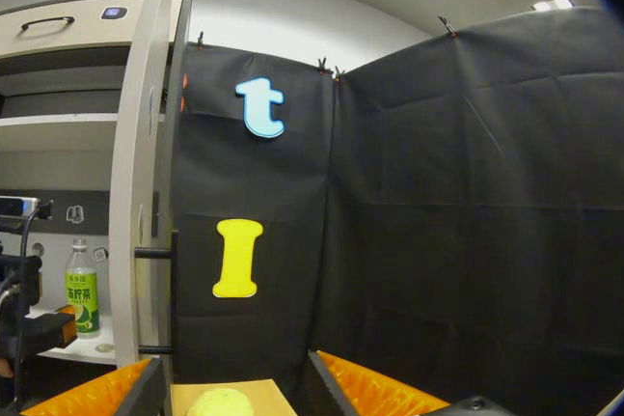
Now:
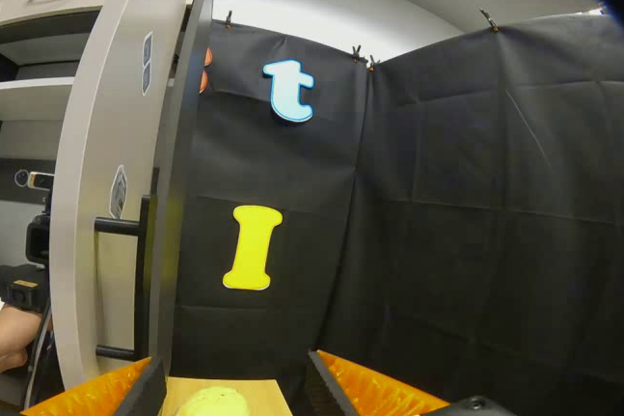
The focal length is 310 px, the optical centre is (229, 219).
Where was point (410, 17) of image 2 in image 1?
[374, 25]
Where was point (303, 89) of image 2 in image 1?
[273, 105]
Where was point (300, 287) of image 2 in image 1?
[285, 291]
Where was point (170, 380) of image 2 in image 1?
[175, 386]
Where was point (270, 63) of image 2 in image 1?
[241, 82]
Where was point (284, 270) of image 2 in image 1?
[269, 277]
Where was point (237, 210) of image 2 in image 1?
[221, 225]
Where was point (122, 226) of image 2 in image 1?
[157, 253]
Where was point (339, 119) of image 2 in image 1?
[309, 131]
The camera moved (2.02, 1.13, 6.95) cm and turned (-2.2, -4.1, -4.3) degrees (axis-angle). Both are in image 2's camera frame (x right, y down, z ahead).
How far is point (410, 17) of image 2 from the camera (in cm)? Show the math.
In image 1: (374, 25)
Lens distortion: too large to triangulate
Depth ≈ 156.2 cm
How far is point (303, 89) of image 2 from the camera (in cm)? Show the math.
In image 1: (273, 105)
Lens distortion: too large to triangulate
Depth ≈ 105.8 cm
